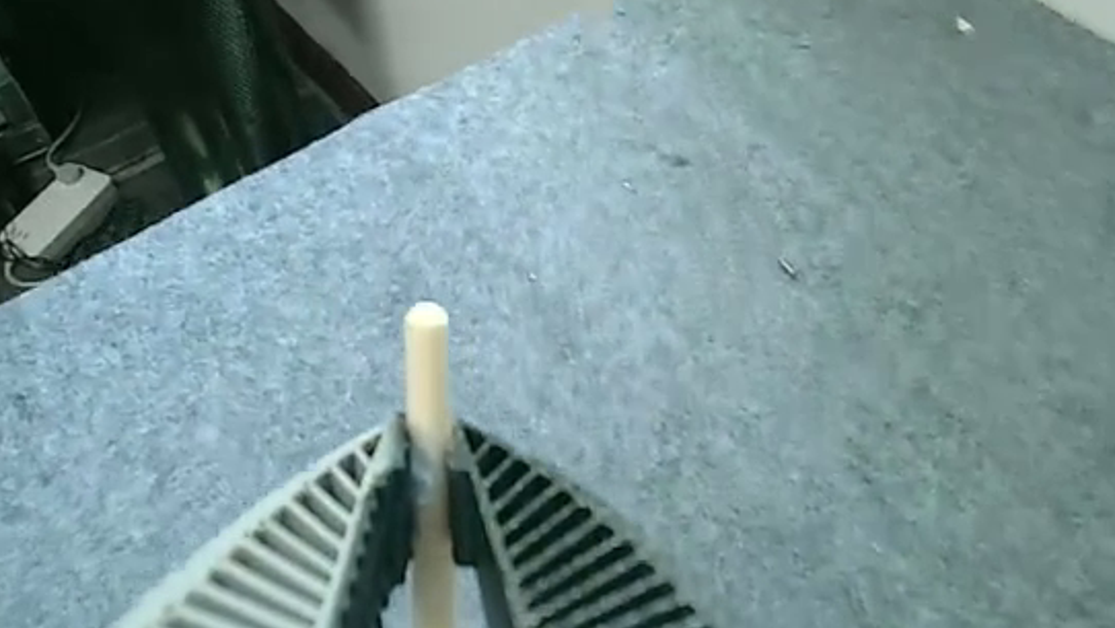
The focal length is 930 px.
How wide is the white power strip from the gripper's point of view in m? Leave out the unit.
0.091
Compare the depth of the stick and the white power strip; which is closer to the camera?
stick
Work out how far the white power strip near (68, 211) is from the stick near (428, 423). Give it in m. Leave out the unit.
1.360
